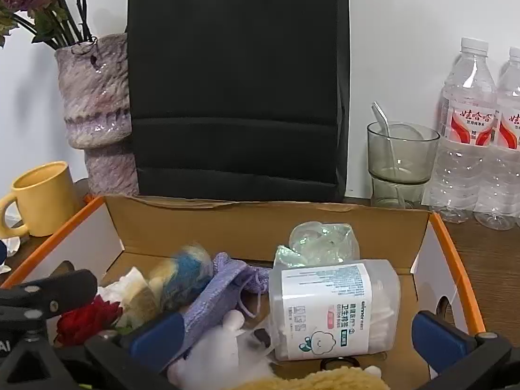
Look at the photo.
distance the white plastic container at (336, 310) to the box at (114, 235) - 257 mm
the white plastic container at (336, 310) width estimate - 82 mm
the box at (114, 235) compared to the white plastic container at (336, 310), nearer - the white plastic container
